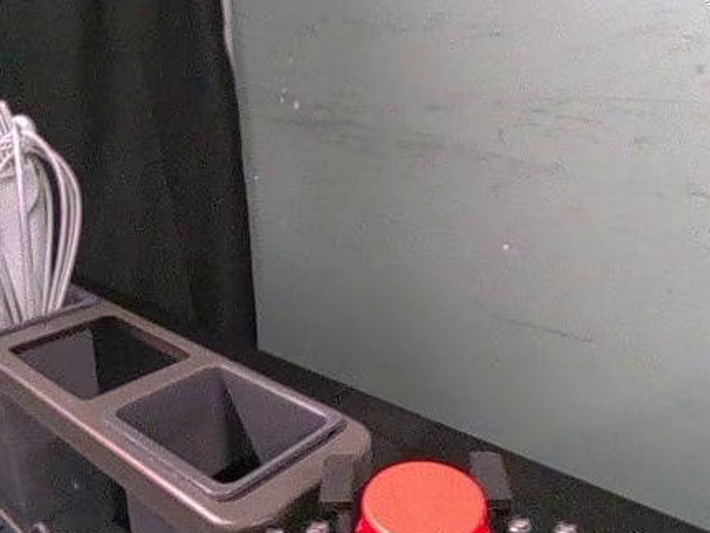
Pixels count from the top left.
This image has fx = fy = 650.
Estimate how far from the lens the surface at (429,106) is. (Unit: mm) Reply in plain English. Depth: 758 millimeters.
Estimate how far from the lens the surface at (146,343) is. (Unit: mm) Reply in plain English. Depth: 278 millimeters.
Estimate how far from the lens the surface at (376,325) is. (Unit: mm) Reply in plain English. Depth: 915 millimeters.
